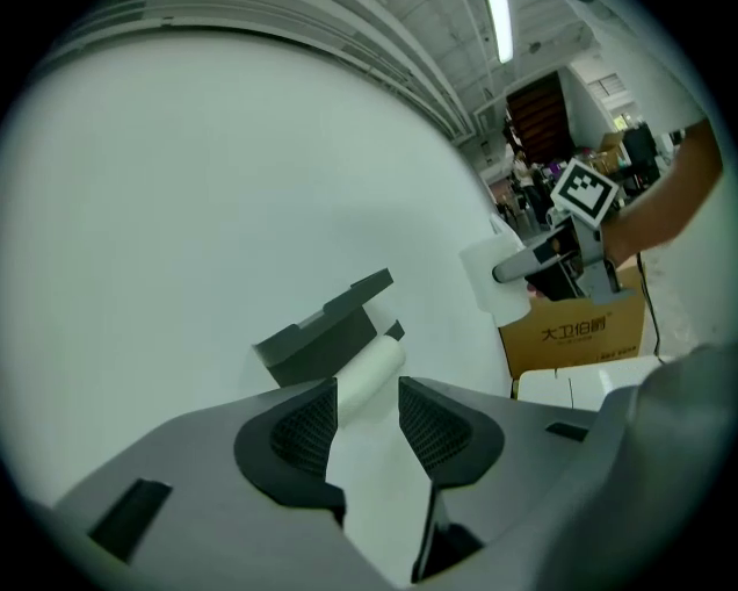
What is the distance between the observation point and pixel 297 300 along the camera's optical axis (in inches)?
8.99

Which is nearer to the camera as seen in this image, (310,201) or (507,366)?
(310,201)

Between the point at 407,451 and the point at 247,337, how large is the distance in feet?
1.130

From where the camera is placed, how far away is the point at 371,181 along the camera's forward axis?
1.321ft

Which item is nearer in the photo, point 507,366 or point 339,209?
point 339,209

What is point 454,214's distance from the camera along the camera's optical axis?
0.781m

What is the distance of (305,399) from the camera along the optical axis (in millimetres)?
67

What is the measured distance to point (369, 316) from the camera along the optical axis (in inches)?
11.65

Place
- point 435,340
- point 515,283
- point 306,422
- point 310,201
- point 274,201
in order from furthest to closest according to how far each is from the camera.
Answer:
point 435,340 → point 310,201 → point 274,201 → point 515,283 → point 306,422

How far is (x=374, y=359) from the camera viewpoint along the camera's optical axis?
23.0cm

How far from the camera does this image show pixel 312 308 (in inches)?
9.40

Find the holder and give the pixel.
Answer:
(323, 330)

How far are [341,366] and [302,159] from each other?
38.6 centimetres

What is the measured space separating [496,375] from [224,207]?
1.072 m

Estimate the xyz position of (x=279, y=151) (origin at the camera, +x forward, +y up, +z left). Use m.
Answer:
(0.254, 0.273, 0.171)

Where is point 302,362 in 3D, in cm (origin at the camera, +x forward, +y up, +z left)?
(20.8, -8.6, 8.5)

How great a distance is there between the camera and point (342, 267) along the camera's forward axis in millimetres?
288

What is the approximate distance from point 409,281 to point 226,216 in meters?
0.358
